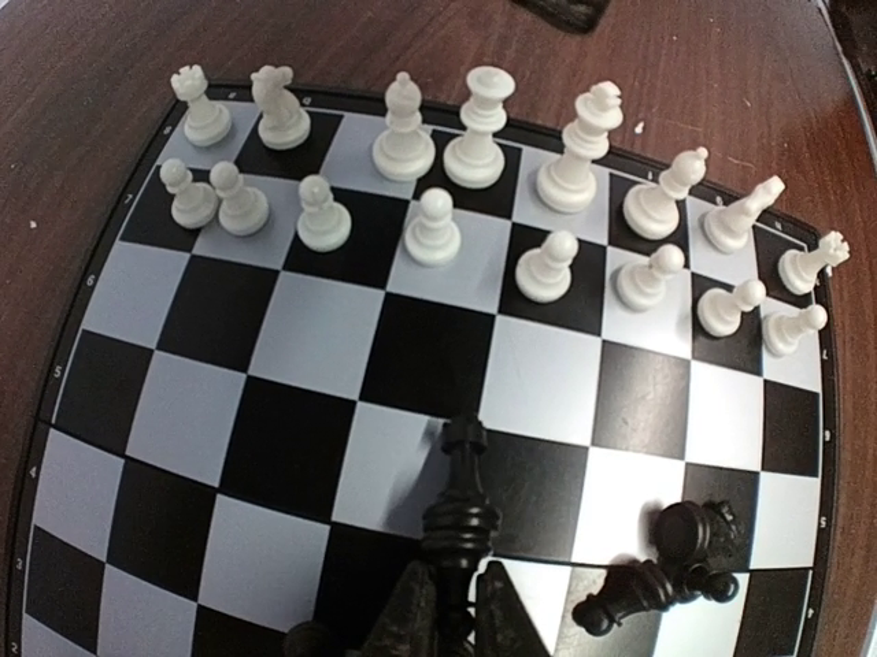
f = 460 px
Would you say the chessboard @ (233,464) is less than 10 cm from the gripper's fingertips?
Yes.

